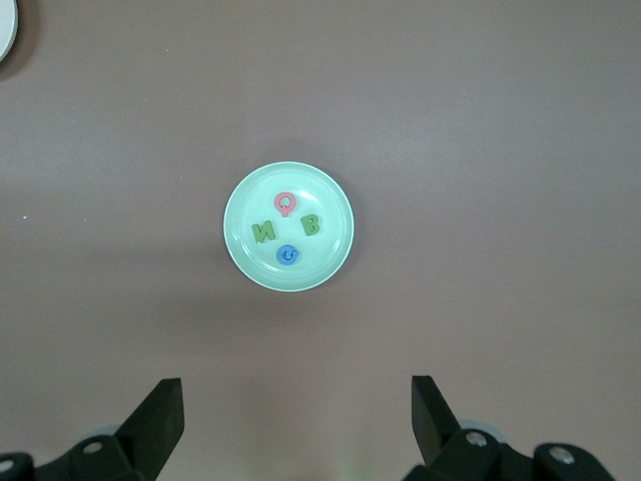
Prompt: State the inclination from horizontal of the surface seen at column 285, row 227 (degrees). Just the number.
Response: 0

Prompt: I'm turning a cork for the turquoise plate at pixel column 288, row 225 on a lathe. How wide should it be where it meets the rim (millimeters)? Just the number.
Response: 186

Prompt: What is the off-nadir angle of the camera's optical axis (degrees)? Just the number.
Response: 7

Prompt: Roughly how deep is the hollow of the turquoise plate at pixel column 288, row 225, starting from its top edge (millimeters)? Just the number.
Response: 20

